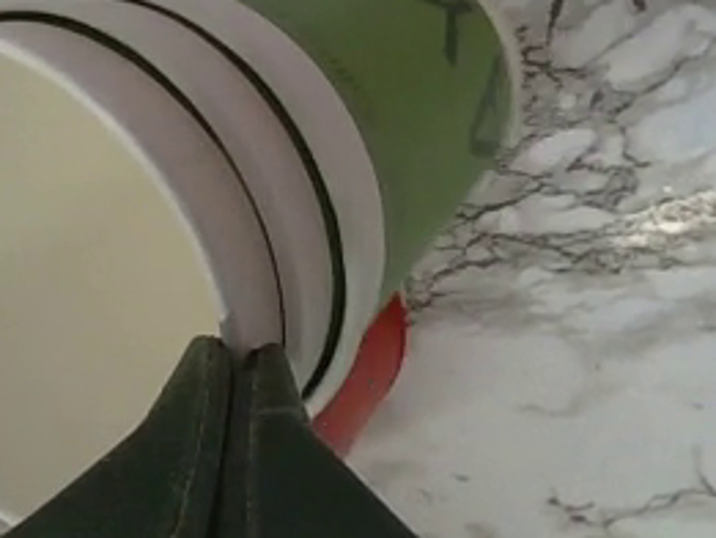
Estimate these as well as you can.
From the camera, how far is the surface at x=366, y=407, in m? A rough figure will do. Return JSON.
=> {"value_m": 0.36}
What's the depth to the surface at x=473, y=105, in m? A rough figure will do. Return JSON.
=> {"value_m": 0.23}
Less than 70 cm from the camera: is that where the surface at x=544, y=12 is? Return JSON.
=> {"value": true}
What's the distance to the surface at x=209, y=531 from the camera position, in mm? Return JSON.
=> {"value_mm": 82}
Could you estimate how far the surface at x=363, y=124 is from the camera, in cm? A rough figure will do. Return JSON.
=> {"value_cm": 17}
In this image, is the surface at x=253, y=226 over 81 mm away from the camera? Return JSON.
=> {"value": true}
